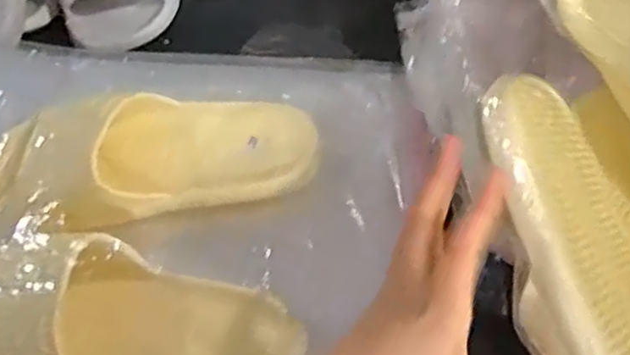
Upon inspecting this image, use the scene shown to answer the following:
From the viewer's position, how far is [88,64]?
0.622 m

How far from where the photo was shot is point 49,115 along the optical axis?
556 millimetres

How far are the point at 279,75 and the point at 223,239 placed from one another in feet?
0.472

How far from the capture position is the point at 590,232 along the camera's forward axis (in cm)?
39.0

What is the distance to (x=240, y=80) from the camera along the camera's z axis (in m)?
0.584

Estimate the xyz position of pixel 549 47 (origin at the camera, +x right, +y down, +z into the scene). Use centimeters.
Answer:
(19.1, -10.5, 52.0)

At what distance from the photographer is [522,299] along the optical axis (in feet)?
1.258

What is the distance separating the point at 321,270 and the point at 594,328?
0.229m

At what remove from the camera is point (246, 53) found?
1.980 feet

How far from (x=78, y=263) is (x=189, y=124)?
0.480 ft

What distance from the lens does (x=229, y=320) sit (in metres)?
0.486

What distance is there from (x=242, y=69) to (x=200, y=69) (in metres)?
0.036

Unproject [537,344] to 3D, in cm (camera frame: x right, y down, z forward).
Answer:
(12.7, 9.5, 38.3)

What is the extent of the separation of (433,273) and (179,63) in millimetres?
335

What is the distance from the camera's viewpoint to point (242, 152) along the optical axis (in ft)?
1.851

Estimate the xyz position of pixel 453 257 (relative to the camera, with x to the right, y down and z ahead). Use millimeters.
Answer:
(74, 42, 355)

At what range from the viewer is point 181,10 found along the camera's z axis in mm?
713
